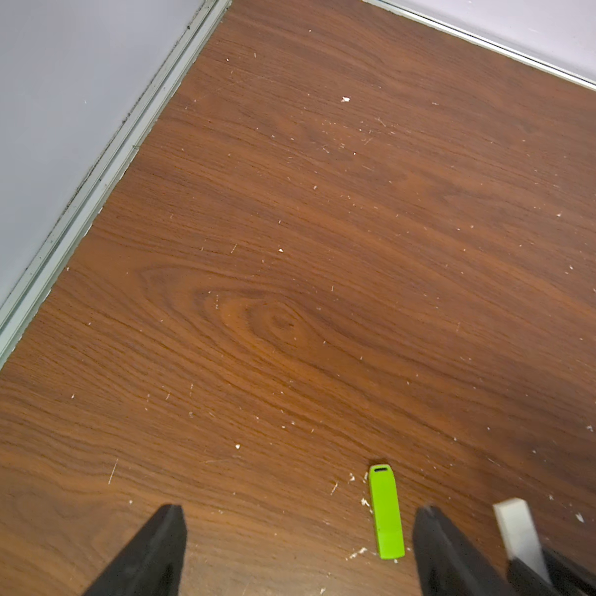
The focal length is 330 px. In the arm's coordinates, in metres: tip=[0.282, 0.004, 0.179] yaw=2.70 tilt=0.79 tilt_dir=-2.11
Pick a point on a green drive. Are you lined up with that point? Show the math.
Green drive: pixel (386, 510)
Going straight down, the gripper lands at: (279, 458)
Offset right in the image ≈ 0.076 m
Offset up in the image ≈ -0.033 m
Image right, in the arm's axes = (cos(yaw), sin(yaw)) = (cos(2.70), sin(2.70)) = (-0.904, 0.427)
Image up, in the arm's axes = (-sin(yaw), cos(yaw)) = (-0.427, -0.904)
Move = offset right · image right + offset up · image up = 0.076 · (-0.904, 0.427) + (-0.033) · (-0.427, -0.904) = (-0.055, 0.062) m
Goal = tip + move = (0.282, 0.004) + (-0.055, 0.062) = (0.227, 0.066) m
Distance to move = √((-0.055)² + 0.062²) = 0.083 m
Lined up (within 0.02 m)? 0.083 ≥ 0.02, so no
